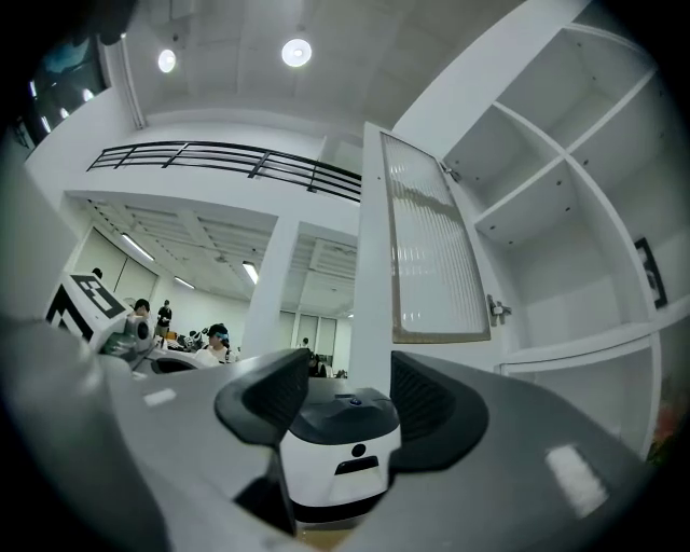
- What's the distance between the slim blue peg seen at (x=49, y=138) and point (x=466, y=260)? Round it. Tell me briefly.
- There isn't a slim blue peg in this view.
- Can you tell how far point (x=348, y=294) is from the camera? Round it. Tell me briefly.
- 388 cm, roughly.
